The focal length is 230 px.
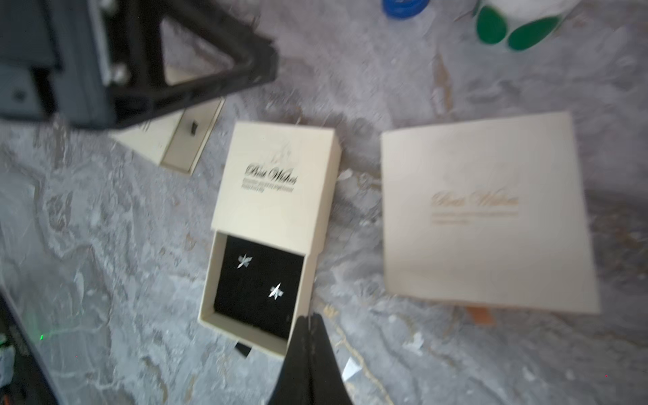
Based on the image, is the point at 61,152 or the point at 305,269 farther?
the point at 61,152

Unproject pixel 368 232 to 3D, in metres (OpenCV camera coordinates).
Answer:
(0.043, 0.023, 0.170)

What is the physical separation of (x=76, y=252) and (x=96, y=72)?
11.17 inches

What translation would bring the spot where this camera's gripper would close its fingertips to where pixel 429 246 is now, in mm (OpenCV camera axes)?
(65, -26, 30)

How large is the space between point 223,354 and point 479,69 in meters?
0.29

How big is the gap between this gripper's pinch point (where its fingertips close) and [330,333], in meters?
0.09

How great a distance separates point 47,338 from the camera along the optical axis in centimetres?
25.5

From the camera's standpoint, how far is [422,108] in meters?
0.17

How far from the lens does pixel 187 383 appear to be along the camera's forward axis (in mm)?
196

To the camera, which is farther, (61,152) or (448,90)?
(61,152)

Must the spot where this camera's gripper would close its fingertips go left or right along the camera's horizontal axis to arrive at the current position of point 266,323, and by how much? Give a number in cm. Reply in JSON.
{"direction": "left", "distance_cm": 3.6}

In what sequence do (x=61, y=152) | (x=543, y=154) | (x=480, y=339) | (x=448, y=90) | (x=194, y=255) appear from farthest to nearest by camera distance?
(x=61, y=152) > (x=194, y=255) > (x=448, y=90) > (x=480, y=339) > (x=543, y=154)

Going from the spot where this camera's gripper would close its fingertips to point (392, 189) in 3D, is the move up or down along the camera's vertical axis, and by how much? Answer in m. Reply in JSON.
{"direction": "up", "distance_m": 0.056}

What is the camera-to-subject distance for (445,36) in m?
0.17

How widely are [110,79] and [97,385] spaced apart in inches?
11.48

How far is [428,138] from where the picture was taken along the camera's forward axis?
0.13 metres

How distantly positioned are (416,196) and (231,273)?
15.8 centimetres

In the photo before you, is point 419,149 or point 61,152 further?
point 61,152

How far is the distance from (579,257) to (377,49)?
0.18m

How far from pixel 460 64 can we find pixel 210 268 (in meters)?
0.24

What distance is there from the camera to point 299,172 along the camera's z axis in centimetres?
15.5

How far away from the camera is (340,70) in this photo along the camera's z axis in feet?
0.65

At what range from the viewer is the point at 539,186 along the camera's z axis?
0.12m

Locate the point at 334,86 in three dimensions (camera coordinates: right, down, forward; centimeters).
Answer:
(2.0, -9.2, 19.6)

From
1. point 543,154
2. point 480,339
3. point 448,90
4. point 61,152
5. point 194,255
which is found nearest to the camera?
point 543,154

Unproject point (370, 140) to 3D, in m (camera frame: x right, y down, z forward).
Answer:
(0.047, -0.044, 0.180)

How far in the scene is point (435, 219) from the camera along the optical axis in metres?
0.13
